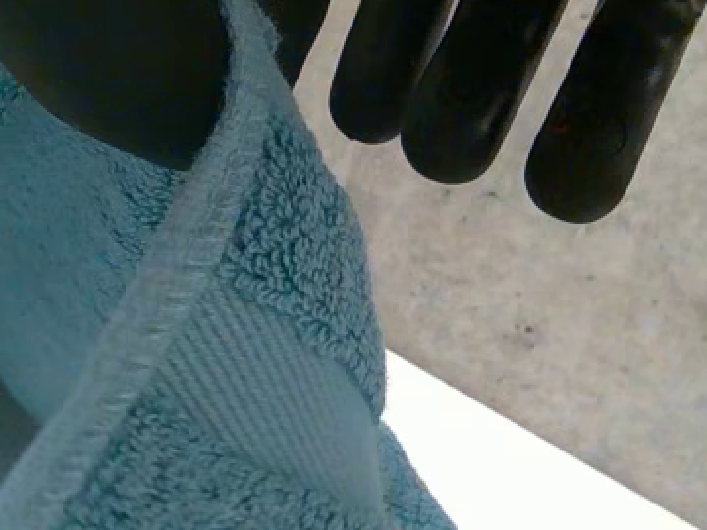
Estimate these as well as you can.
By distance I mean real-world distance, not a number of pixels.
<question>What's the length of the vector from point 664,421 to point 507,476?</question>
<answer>About 0.141 m.</answer>
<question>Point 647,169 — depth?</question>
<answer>About 0.607 m.</answer>
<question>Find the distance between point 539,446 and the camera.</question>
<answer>About 0.649 m.</answer>
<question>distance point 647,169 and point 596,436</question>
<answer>About 0.222 m.</answer>
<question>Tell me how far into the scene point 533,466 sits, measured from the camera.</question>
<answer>About 0.621 m.</answer>
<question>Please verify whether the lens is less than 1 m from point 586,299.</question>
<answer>Yes.</answer>
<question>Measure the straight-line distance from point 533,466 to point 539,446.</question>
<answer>About 0.031 m.</answer>
